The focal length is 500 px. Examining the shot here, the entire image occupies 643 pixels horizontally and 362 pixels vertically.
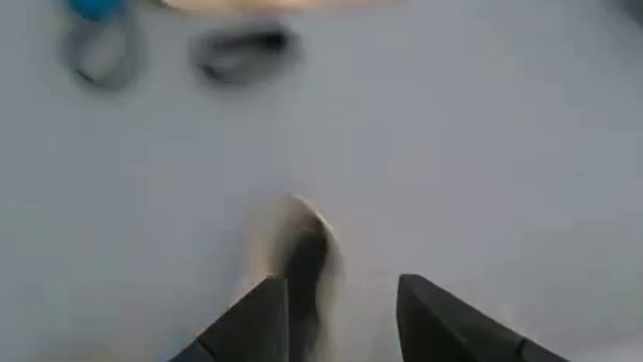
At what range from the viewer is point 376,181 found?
0.289 metres

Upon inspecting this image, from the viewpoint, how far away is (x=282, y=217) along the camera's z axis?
28.0cm

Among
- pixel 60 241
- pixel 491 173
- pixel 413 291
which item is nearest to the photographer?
pixel 413 291

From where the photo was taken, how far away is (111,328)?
26.1 centimetres

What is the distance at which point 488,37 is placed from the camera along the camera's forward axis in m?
0.310

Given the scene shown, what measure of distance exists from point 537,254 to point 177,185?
8.20 inches

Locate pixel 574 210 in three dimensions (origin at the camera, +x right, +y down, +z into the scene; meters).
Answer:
(0.147, 0.017, 0.295)

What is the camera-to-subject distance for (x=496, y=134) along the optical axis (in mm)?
300

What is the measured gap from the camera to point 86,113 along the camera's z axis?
28.2 cm

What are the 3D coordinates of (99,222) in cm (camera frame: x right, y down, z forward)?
(-12.4, 2.3, 27.1)

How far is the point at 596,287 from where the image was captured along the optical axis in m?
0.288

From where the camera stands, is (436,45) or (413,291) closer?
(413,291)

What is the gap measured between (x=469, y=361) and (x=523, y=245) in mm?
238

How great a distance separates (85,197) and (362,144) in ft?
0.522

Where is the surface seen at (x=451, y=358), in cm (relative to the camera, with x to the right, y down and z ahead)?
(2.0, 2.8, 7.7)

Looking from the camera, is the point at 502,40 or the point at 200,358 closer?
the point at 200,358

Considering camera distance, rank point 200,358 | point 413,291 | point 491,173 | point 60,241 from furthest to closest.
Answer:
1. point 491,173
2. point 60,241
3. point 413,291
4. point 200,358

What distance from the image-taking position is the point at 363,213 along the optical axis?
11.21 inches

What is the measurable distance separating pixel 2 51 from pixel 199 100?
0.118 metres

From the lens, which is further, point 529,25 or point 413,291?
point 529,25

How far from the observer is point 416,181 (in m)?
0.291

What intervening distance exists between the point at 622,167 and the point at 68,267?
1.060 ft

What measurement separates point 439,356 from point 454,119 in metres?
0.234
